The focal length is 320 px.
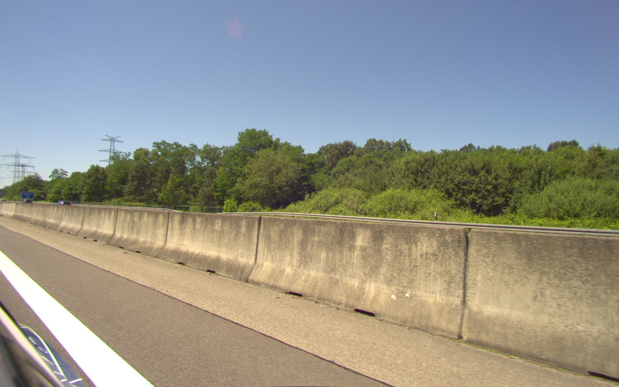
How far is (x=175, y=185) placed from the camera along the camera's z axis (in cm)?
6339

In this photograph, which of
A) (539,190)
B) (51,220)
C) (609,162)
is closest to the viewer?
(51,220)

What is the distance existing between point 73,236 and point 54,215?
191 inches

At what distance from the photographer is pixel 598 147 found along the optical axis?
56.9 metres

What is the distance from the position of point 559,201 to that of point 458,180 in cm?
1315

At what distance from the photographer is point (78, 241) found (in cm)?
1107

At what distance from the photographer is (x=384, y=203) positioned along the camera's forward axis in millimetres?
33618

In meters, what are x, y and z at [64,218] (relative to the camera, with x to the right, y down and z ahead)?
(-10.94, 1.14, 14.66)

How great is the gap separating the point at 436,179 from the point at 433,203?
873cm

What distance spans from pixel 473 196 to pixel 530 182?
17.7 ft

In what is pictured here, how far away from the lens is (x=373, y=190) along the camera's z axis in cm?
4879

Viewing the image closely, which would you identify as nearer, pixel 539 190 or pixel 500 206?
pixel 539 190

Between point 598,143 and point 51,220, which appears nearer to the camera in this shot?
point 51,220

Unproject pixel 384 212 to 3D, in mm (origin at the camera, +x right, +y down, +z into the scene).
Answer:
(8141, 1949, 32927)

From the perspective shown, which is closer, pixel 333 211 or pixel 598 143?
pixel 333 211

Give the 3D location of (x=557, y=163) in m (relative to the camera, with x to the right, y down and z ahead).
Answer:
(25.99, -2.87, 33.09)

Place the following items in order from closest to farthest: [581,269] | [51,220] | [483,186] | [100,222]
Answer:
[581,269] < [100,222] < [51,220] < [483,186]

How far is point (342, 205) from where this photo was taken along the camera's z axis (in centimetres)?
3360

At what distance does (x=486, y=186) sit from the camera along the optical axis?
117 feet

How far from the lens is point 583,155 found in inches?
2130

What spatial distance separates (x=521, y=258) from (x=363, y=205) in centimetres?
2968

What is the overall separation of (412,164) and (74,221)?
1623 inches

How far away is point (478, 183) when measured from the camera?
3597 cm
